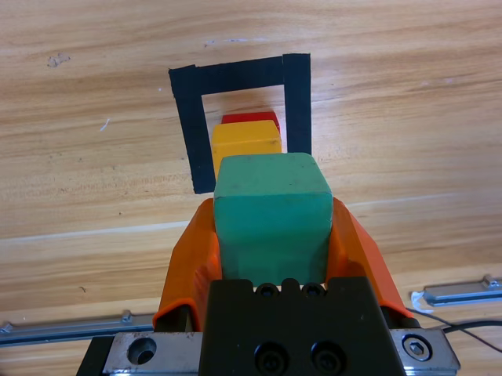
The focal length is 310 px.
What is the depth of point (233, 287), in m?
0.080
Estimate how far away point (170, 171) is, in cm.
26.0
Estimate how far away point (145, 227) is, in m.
0.286
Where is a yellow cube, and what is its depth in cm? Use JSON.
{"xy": [246, 137], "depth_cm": 17.2}
